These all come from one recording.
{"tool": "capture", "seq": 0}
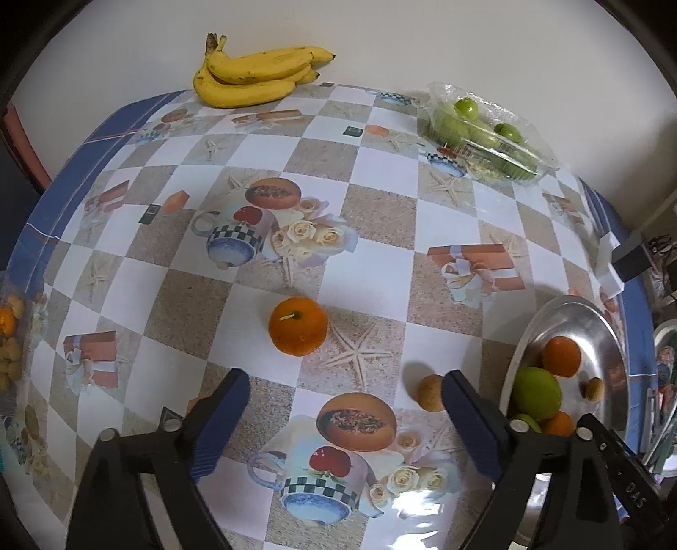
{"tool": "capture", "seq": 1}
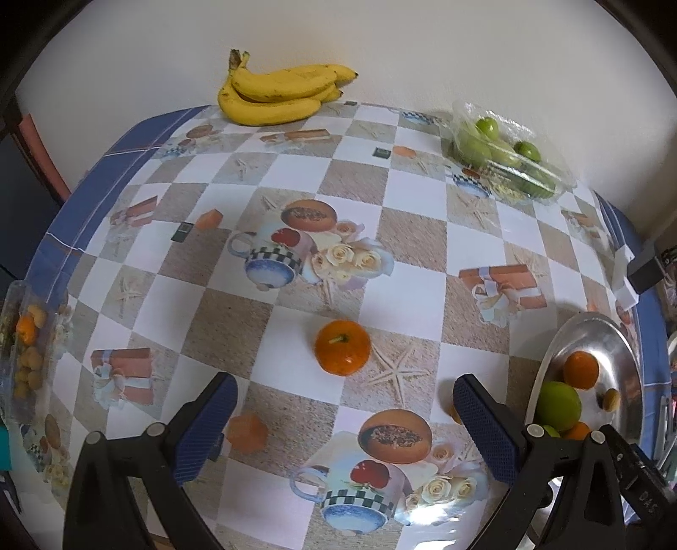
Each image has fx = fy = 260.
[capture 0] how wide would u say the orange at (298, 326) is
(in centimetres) roughly 3.7 cm
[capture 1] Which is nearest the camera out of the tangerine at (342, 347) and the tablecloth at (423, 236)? Closer: the tangerine
